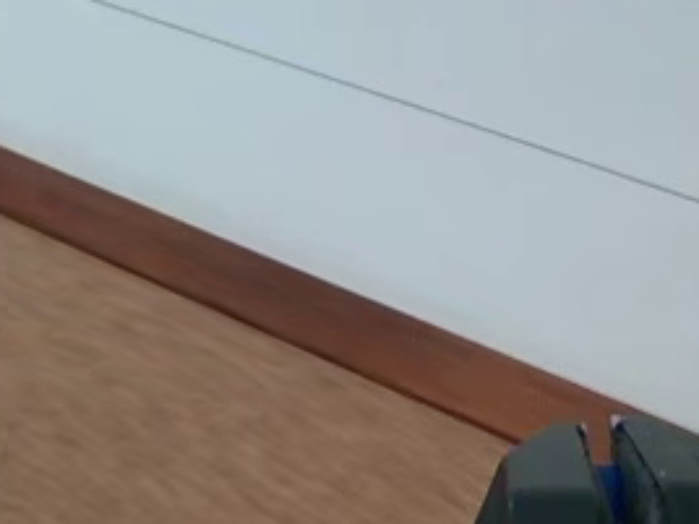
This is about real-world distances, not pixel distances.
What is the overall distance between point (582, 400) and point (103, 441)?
0.304 ft

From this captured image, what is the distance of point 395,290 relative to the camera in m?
0.242

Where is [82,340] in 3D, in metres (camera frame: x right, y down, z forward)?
(-0.055, 0.017, 0.223)

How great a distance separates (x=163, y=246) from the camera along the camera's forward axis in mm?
243

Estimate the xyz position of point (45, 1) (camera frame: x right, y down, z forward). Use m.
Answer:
(-0.098, -0.084, 0.360)

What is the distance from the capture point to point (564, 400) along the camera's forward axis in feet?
0.648

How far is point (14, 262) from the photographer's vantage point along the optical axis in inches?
9.63

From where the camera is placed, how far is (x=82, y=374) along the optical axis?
21.5 centimetres

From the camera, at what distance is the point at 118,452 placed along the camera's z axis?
19.8 cm

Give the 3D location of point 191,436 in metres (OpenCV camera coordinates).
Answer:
(-0.030, 0.034, 0.200)

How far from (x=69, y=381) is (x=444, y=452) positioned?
0.255 ft

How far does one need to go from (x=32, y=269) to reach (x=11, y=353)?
26 millimetres

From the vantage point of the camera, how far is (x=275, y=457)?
0.638ft

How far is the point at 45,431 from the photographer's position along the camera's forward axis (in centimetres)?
20.4

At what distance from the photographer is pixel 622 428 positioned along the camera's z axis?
0.290 ft

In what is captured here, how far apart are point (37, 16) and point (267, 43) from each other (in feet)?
0.250

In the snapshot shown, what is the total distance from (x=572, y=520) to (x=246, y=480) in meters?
0.127
